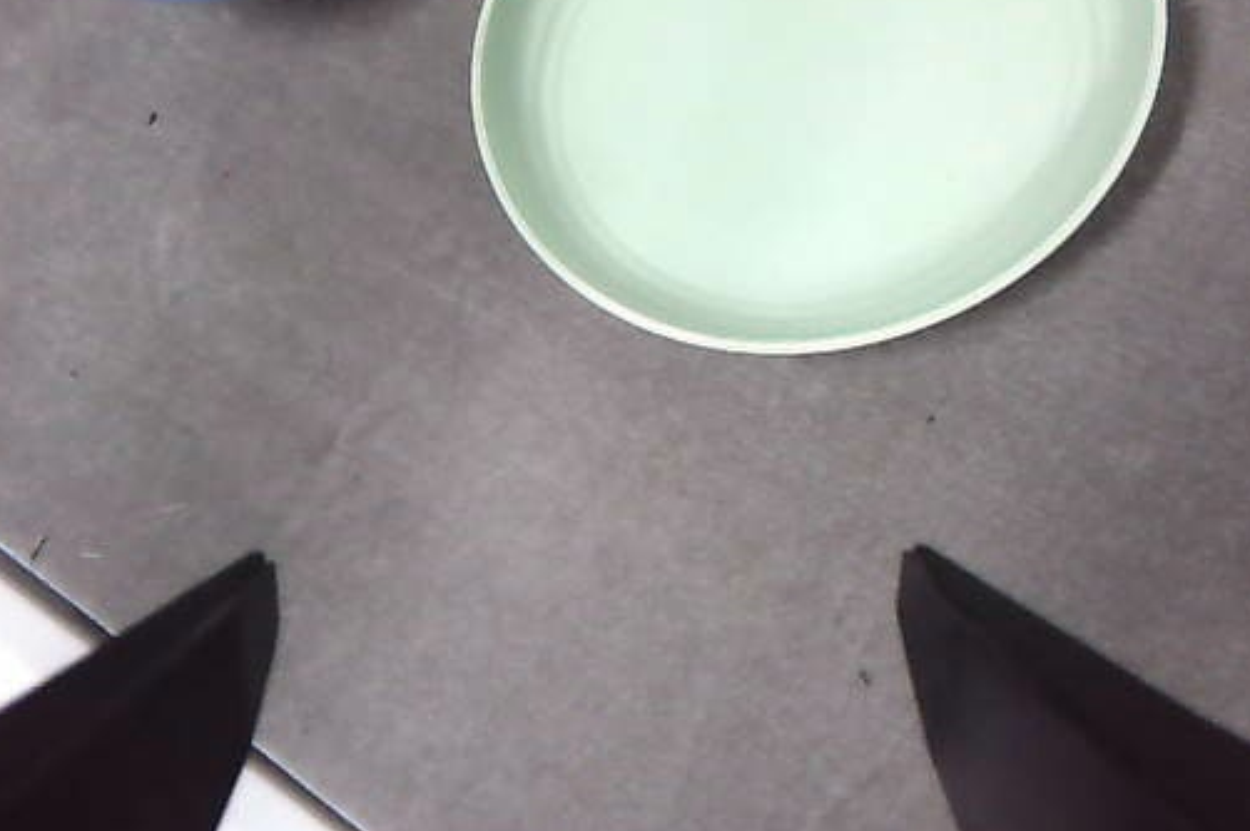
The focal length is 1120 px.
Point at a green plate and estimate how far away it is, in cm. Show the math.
Location: (820, 48)
Opposite edges: (476, 51), (1161, 51)
Size in the image = 1161 - 476 = 685 px
Actual size ~ 20.2 cm
Depth = focal length * actual size / size in the image = 1120 * 20.2 / 685 = 33.0 cm
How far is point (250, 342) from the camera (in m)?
0.379
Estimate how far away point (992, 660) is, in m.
0.098
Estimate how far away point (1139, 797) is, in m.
0.078
